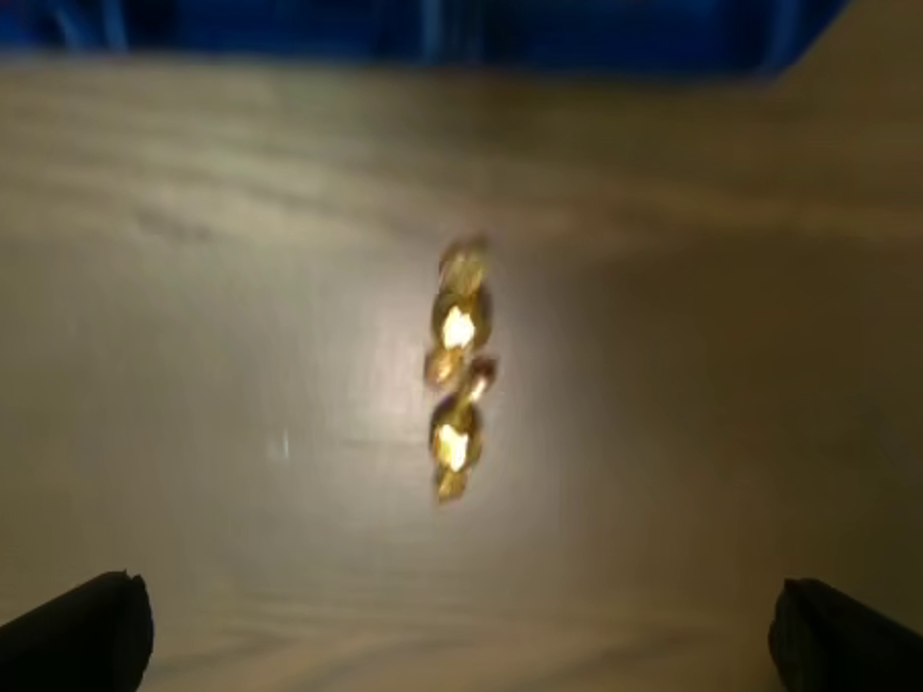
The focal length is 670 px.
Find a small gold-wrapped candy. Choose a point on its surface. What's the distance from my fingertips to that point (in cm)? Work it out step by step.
Where the fingertips would meet: at (469, 579), depth: about 9.9 cm
Small gold-wrapped candy: at (460, 315), depth: about 25.1 cm
Ahead = object depth - fingertip depth = 25.1 - 9.9 = 15.2 cm
Right of the fingertips: about -0.3 cm
Down from the fingertips: about -5.2 cm
Distance = sqrt(ahead^2 + right^2 + down^2) = sqrt(15.2^2 + (-0.3)^2 + (-5.2)^2) = 16.1 cm
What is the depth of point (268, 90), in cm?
23.0
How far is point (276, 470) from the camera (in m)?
0.274
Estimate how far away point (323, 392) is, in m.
0.264
